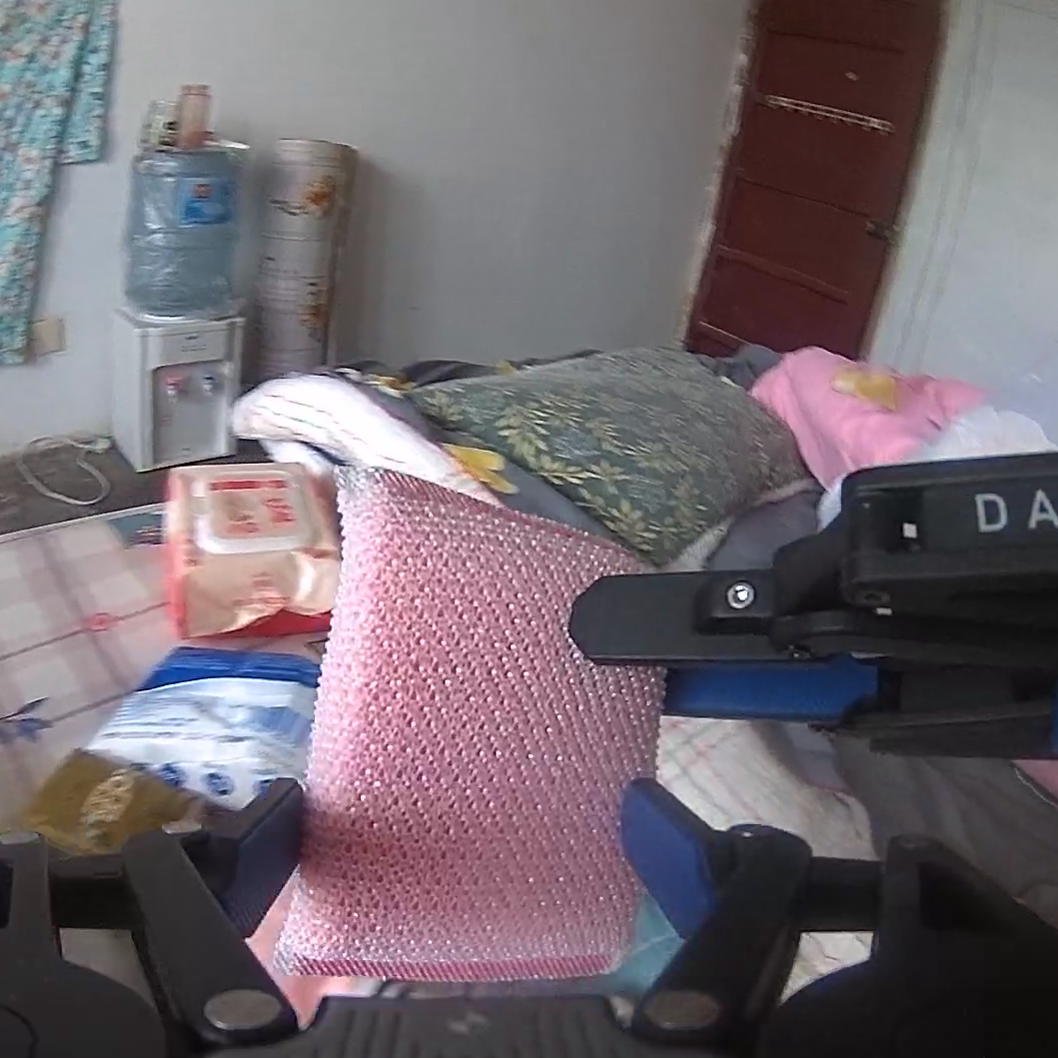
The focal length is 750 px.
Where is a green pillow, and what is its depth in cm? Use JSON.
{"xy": [659, 449], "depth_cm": 59.7}
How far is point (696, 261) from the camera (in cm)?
265.7
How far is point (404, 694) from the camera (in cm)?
14.6
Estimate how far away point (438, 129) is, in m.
1.740
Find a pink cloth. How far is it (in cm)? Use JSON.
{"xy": [471, 764], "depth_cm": 15.0}
